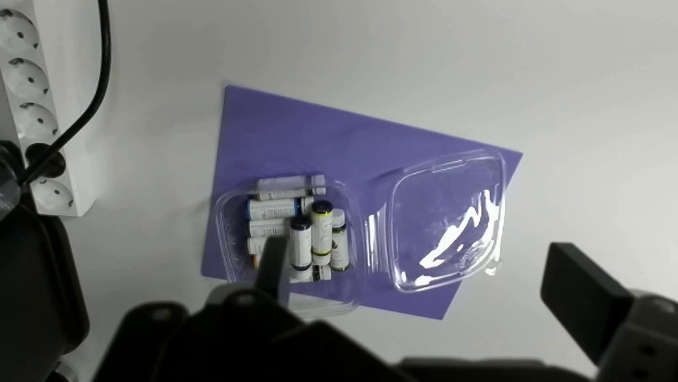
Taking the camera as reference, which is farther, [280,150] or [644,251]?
[644,251]

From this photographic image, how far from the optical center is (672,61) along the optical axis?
0.477 metres

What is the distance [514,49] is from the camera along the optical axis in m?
0.468

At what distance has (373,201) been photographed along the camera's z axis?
55.1 centimetres

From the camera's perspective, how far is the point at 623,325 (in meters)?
0.100

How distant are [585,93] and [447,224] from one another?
20.1 cm

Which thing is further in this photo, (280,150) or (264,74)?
(280,150)

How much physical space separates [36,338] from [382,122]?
483 millimetres

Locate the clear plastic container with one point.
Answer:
(346, 289)

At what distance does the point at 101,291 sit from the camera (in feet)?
2.031

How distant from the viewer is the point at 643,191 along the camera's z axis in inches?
21.61

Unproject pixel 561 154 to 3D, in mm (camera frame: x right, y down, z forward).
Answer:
(243, -40, 525)

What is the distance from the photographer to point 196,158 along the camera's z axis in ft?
1.720

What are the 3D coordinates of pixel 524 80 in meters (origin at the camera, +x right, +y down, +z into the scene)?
(0.185, -0.111, 0.484)

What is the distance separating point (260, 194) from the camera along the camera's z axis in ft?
1.696

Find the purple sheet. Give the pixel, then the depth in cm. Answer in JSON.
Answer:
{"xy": [315, 129], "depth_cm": 50.7}

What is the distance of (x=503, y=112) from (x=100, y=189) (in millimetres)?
455

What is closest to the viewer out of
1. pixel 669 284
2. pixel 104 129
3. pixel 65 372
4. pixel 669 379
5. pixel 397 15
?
pixel 669 379

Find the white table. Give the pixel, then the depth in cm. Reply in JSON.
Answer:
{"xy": [618, 116], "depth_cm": 50.4}

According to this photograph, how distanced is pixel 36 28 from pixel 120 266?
0.977 ft
